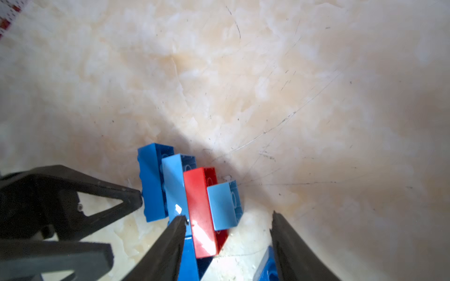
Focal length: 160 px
If a detector's box slid from the light blue block near [225, 206] onto the small blue brick near [152, 153] by mistake, did it slide left or right?
(A) left
(B) right
=> (A)
From the camera's view, a person staring at the light blue block near [225, 206] hears 'look at the small blue brick near [152, 153]'. Which way do they turn, left or right?
(A) left
(B) right
=> (A)
